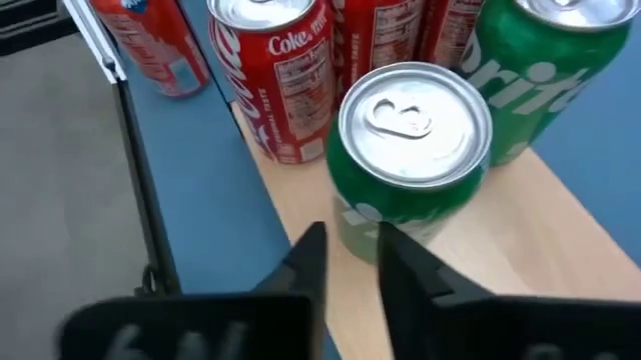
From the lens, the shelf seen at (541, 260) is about 214 millimetres away.
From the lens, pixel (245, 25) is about 148 millimetres away.
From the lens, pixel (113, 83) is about 359 millimetres away.
